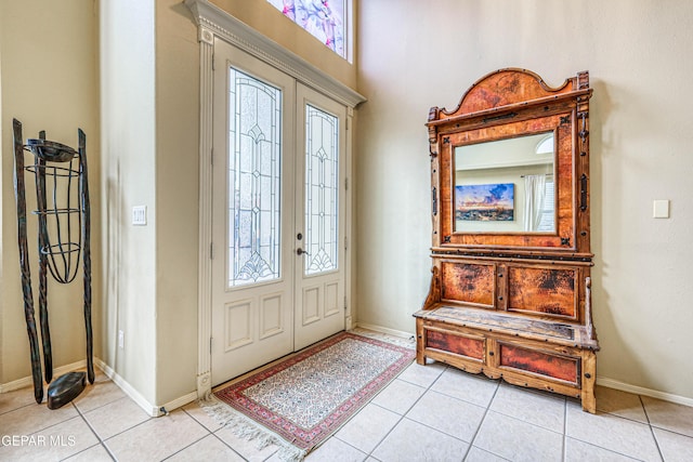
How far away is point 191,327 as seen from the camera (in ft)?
6.61

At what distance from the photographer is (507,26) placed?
2.54m

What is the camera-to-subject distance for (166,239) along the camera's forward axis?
188 cm

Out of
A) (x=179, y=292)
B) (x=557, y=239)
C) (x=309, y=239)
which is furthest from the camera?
(x=309, y=239)

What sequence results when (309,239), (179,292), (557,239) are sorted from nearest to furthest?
(179,292) → (557,239) → (309,239)

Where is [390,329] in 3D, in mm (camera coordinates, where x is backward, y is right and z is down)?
(-3199, 453, 1017)

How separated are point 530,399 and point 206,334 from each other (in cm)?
218

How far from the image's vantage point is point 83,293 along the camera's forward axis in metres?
2.29

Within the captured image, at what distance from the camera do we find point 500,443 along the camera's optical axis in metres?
1.63

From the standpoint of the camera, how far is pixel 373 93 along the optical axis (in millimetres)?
3312

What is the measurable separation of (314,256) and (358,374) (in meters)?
1.12

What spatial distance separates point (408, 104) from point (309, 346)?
99.0 inches

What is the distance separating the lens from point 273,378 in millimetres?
2301

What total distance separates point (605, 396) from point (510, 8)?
9.81 ft

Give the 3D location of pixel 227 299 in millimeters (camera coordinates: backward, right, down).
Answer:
(-2223, -850, 489)

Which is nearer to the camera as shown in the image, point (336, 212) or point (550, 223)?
point (550, 223)

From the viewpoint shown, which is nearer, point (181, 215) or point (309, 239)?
point (181, 215)

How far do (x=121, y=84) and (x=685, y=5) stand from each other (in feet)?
12.2

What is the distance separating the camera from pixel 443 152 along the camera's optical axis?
2805mm

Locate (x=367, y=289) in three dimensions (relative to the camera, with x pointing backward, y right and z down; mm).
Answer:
(-3377, 230, 637)

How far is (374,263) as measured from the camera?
3.32m

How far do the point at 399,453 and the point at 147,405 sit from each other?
1.51 meters
